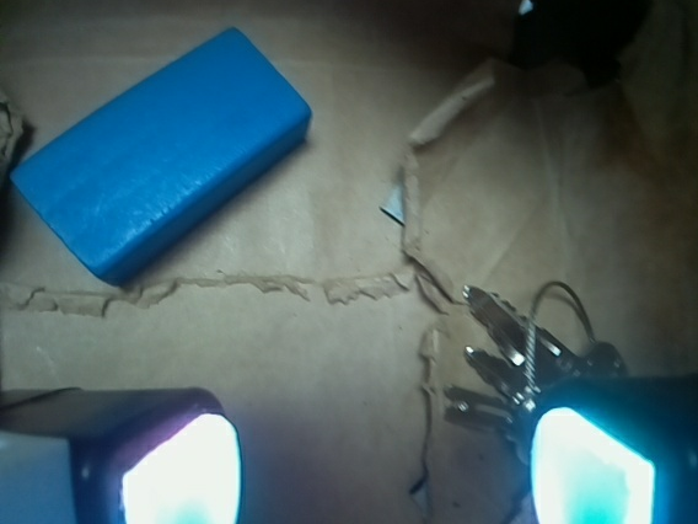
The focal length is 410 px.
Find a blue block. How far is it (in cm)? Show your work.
Position in the image: (135, 175)
Endpoints: (58, 235), (272, 66)
Size in the image = √((272 - 58)² + (235 - 66)²) = 273 px
Real size ≈ 6.1 cm
Depth = focal length · real size / size in the image = 410 · 6.1 / 273 = 9.2 cm
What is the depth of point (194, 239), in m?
0.101
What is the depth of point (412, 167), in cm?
11.3
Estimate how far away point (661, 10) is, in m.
0.078
